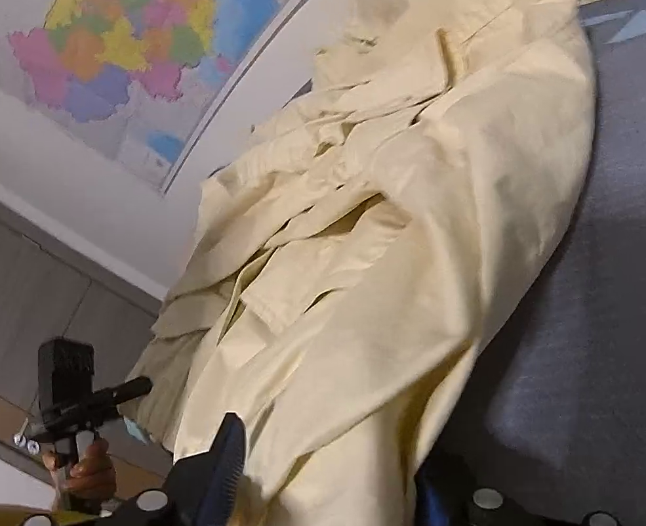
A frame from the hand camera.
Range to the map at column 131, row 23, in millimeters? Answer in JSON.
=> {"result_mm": 572}
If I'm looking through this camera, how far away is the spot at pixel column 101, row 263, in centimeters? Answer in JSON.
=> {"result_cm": 155.3}
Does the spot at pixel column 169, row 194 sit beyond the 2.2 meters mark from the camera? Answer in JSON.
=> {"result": false}
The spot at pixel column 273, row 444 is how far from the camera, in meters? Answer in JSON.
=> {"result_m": 0.093}
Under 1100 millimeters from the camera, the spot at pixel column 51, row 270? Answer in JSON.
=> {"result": false}
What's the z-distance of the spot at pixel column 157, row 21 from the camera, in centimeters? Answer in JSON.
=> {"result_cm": 56.2}
